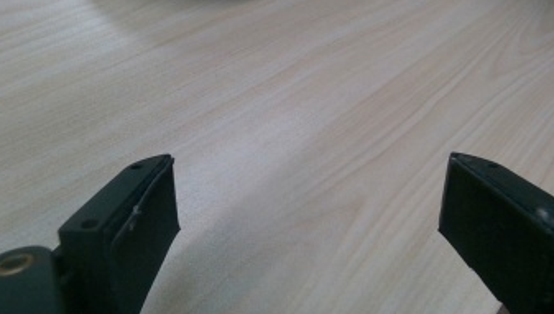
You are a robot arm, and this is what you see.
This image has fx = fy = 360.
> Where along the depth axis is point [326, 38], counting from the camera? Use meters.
Approx. 0.205 m
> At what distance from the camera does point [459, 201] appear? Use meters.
Approx. 0.089 m
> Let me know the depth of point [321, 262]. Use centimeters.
Approx. 14.1 cm
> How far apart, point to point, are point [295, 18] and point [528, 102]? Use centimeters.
Approx. 15.2 cm
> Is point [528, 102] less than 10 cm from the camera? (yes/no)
No
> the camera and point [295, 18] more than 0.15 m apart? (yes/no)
Yes
